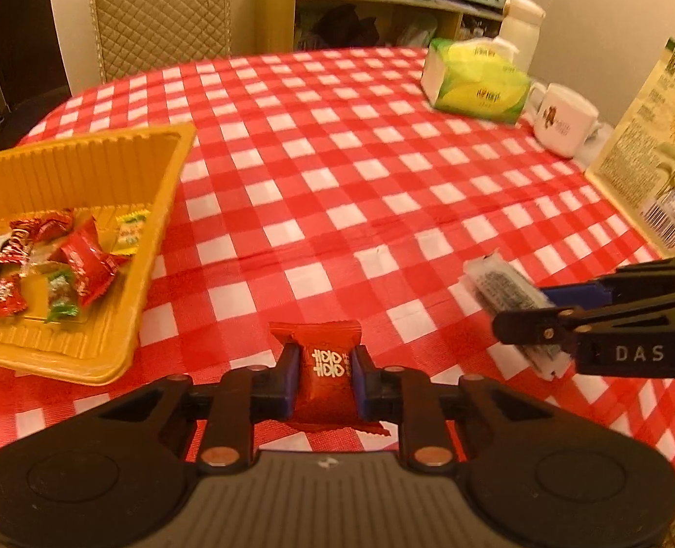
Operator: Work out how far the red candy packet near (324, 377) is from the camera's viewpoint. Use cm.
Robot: 12.7
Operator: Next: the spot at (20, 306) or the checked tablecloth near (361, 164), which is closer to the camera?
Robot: spot at (20, 306)
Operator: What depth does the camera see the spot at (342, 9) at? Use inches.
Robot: 42.5
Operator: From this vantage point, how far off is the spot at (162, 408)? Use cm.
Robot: 7.4
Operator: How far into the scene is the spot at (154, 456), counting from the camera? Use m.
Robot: 0.056
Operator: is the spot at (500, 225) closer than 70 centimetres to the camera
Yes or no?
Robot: yes
